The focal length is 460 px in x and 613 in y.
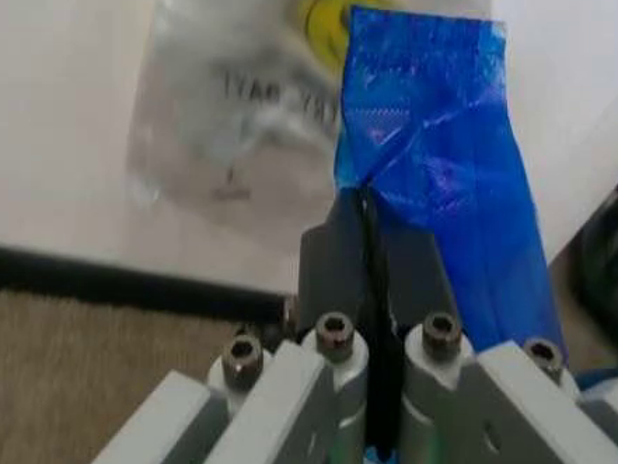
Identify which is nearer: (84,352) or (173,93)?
(173,93)

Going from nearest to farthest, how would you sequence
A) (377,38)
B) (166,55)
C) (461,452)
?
(461,452), (377,38), (166,55)

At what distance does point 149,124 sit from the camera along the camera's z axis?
36.0cm

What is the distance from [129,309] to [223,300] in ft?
0.371

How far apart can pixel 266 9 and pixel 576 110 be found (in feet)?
1.328

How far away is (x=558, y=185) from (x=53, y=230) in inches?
24.52

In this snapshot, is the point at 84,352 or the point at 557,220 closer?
the point at 84,352

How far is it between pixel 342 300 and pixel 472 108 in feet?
0.218

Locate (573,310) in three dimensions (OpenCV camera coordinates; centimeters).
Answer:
(64.2, 14.2, 108.2)

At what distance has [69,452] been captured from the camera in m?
0.461

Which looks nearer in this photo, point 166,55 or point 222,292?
point 166,55

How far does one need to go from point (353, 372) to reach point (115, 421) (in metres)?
0.480

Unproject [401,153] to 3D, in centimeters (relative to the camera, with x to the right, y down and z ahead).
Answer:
(2.7, -1.7, 13.0)

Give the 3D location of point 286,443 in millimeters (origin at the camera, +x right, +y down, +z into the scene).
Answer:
(-3, 23, 68)

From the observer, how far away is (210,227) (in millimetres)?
512

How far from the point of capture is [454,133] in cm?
13.1

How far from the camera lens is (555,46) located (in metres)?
0.478

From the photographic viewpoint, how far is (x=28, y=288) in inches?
20.05

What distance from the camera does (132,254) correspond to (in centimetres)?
51.4

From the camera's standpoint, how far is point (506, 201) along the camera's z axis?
13.2cm

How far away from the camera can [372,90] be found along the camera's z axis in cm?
13.4

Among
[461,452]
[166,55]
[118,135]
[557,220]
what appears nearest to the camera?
[461,452]

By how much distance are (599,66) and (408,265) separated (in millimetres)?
529
